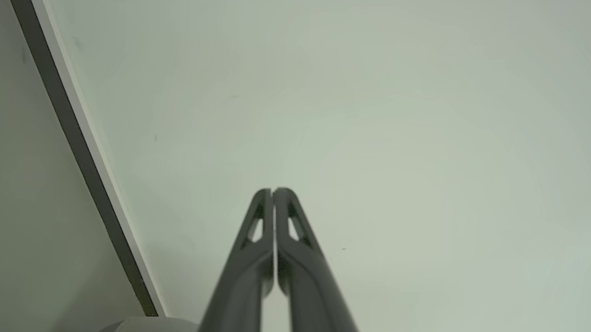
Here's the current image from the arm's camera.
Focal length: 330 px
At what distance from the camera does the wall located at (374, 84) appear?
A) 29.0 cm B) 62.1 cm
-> B)
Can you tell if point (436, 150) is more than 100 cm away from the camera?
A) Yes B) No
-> B)
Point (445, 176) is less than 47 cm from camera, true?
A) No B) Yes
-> A)
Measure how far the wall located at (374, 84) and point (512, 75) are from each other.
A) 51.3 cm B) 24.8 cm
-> B)
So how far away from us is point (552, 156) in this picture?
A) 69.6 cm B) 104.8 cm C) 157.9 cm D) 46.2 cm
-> A)
